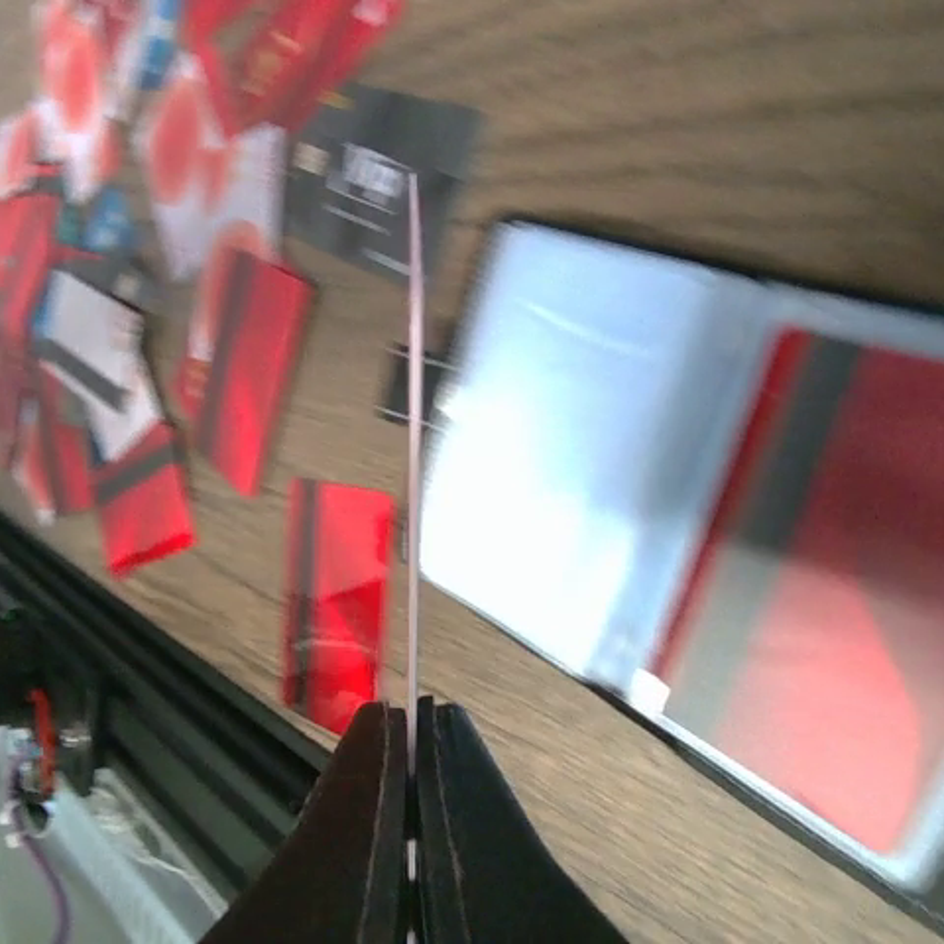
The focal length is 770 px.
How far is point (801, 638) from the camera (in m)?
0.147
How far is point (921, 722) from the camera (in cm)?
13.3
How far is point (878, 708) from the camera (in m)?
0.138
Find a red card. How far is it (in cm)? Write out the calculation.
Pixel: (337, 522)
Endpoints: (332, 730), (342, 484)
Span in the image = √((342 − 332)² + (730 − 484)²) = 246 px
Real span ≈ 8.5 cm
Distance = focal length × real span / span in the image = 770 × 8.5 / 246 = 26.6 cm
